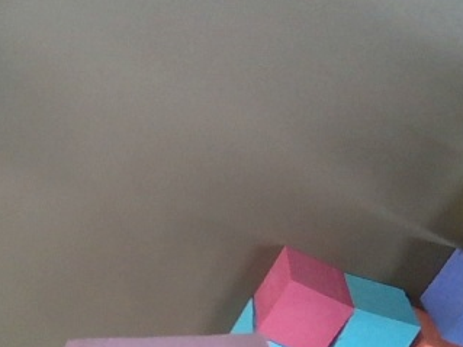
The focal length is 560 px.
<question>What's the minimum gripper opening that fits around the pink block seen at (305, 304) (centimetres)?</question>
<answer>7.7 centimetres</answer>
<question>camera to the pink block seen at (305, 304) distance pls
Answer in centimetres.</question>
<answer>45.4 centimetres</answer>
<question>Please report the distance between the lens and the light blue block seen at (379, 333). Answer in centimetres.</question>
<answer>46.4 centimetres</answer>
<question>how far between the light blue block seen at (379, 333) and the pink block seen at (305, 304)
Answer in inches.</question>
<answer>2.7 inches</answer>
